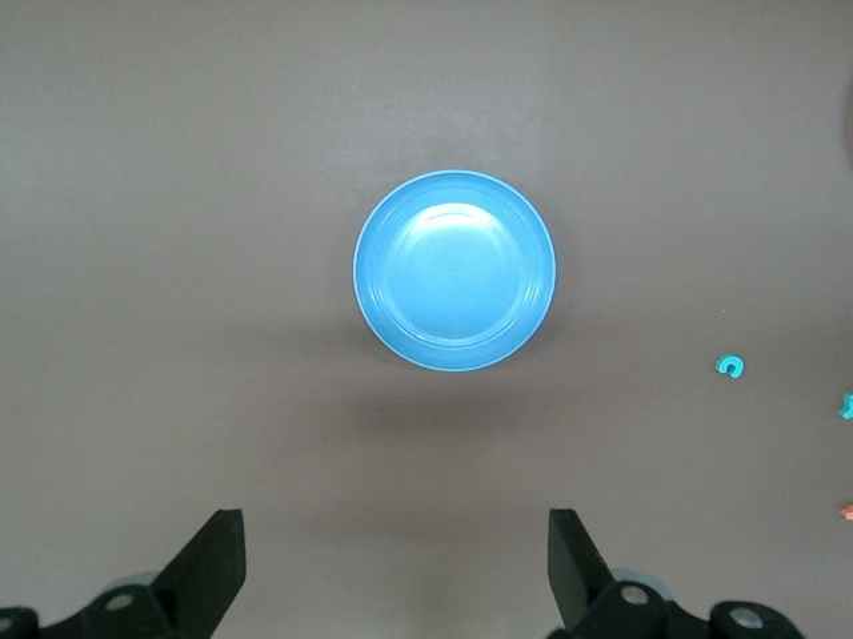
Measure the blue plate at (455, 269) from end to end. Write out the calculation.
Real size: about 19.7 cm
Edge pixels: (353, 270), (555, 270)
Size in the image = 555 - 353 = 202 px
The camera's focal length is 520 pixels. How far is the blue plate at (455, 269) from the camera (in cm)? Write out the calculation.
Distance from the camera = focal length * real size / size in the image = 520 * 19.7 / 202 = 50.7 cm
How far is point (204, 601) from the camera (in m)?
0.124
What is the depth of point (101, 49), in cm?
49.6
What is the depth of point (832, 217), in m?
0.511
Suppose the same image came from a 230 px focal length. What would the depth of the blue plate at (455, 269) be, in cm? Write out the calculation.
Distance from the camera = focal length * real size / size in the image = 230 * 19.7 / 202 = 22.4 cm
